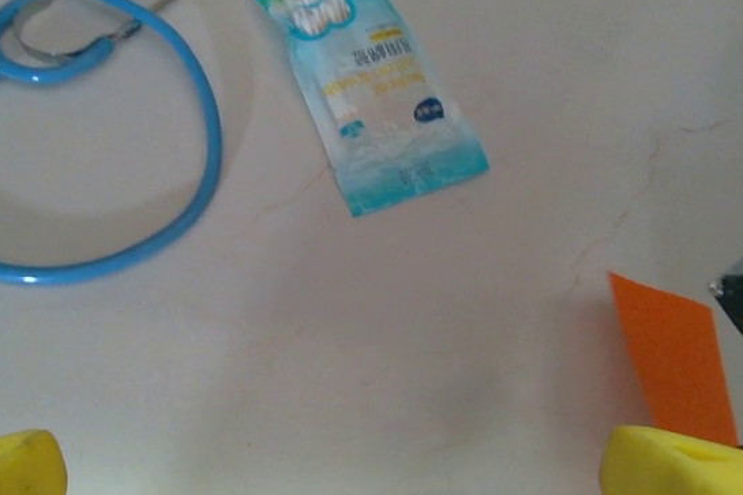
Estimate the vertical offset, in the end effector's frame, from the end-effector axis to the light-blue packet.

Up: 1.0 inches.

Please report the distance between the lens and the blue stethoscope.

11.7 inches.

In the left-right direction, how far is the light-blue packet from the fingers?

Right: 1.0 inches.

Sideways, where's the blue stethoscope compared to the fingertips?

Left: 6.1 inches.

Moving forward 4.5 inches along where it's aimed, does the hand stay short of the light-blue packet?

Yes.

